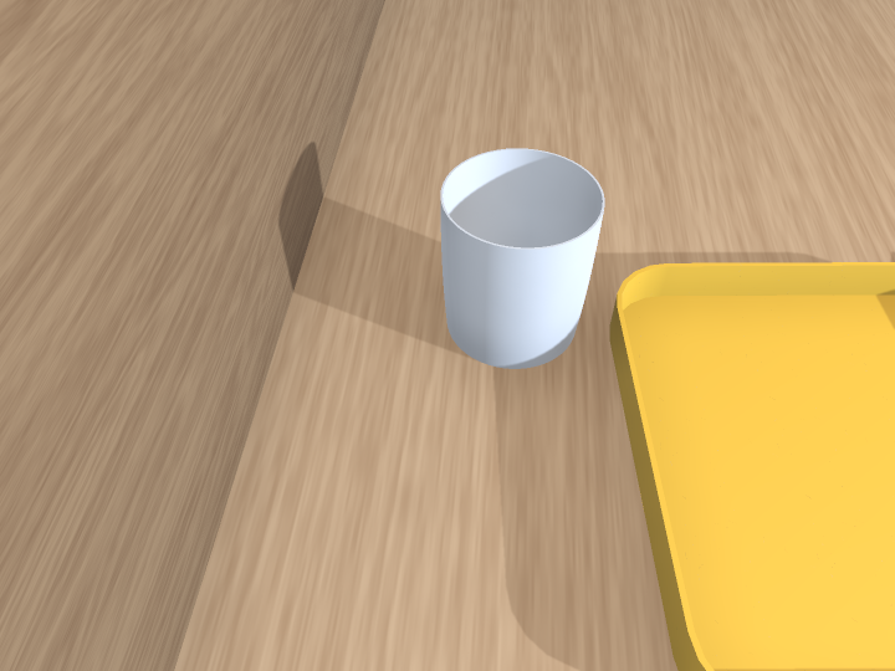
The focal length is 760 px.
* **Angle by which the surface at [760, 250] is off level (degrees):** 0
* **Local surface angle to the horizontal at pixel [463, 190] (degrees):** 90
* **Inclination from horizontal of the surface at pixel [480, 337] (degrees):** 87
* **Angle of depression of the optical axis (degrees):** 48
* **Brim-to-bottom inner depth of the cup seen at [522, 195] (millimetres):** 88
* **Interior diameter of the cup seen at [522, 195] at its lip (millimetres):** 84
